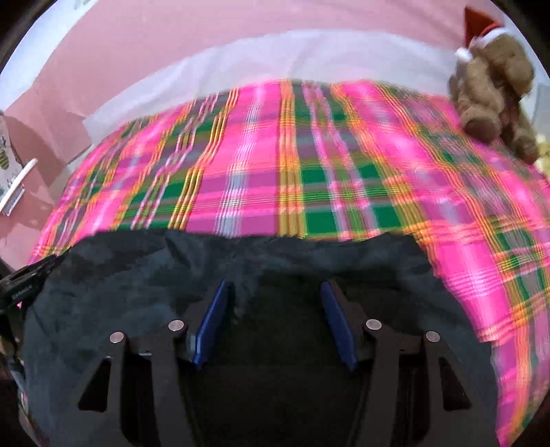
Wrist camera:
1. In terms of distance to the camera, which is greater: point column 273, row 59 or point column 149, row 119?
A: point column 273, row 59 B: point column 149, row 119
B
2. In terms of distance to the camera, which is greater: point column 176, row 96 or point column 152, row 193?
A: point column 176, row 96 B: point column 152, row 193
A
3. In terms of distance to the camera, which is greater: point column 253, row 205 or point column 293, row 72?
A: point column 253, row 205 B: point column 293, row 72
B
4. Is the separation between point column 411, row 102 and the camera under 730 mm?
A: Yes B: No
A
